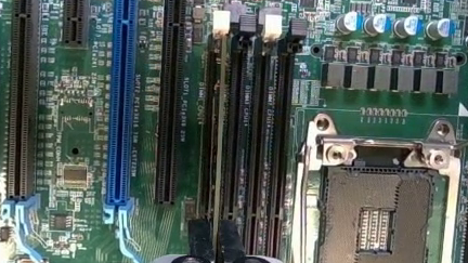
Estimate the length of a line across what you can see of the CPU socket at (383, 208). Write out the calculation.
Actual size ≈ 7.7 cm
Edges: (293, 201), (456, 214)
Size in the image = √((456 - 293)² + (214 - 201)²) = 164 px
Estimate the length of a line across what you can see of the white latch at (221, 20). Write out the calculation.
Actual size ≈ 1.1 cm
Edges: (221, 10), (221, 38)
Size in the image = 38 - 10 = 28 px
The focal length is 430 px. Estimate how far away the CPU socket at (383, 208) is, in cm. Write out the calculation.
Depth = focal length · actual size / size in the image = 430 · 7.7 / 164 = 20.2 cm
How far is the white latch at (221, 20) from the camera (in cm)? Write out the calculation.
Depth = focal length · actual size / size in the image = 430 · 1.1 / 28 = 16.9 cm
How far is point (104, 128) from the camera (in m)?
0.184
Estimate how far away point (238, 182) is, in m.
0.186
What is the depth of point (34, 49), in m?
0.175
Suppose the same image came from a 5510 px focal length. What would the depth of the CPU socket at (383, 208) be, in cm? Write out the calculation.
Depth = focal length · actual size / size in the image = 5510 · 7.7 / 164 = 258.7 cm
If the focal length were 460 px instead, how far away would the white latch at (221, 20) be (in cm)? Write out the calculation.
Depth = focal length · actual size / size in the image = 460 · 1.1 / 28 = 18.1 cm
